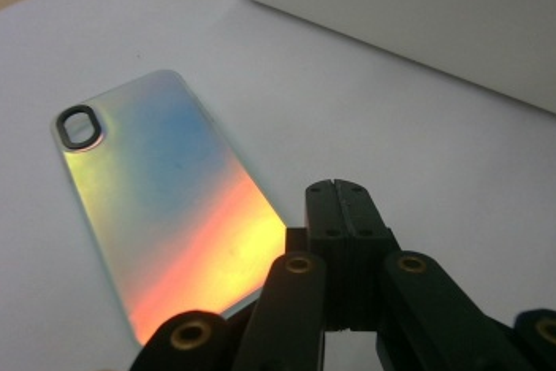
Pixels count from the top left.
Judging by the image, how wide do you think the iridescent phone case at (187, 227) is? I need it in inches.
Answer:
3.0 in
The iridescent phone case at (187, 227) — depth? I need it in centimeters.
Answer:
16.1 cm
